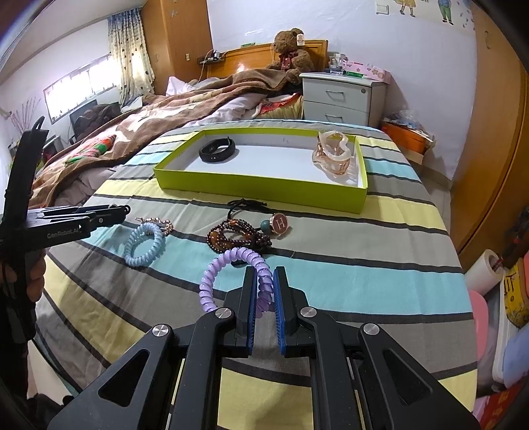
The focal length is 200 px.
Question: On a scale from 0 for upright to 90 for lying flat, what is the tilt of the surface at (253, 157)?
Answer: 89°

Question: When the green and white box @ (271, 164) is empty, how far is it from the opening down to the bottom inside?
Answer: 3cm

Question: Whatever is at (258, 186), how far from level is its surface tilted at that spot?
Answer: 88°

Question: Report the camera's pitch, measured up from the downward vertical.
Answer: 47°

